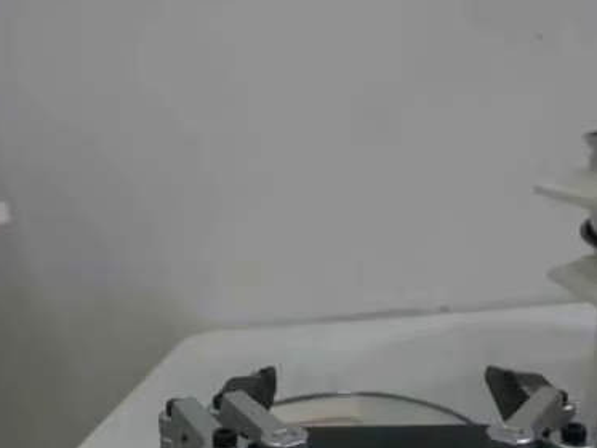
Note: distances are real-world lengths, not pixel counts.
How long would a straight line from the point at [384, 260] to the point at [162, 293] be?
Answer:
About 12.0 inches
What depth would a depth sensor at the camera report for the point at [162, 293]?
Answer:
About 28.7 inches
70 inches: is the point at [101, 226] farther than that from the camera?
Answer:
No
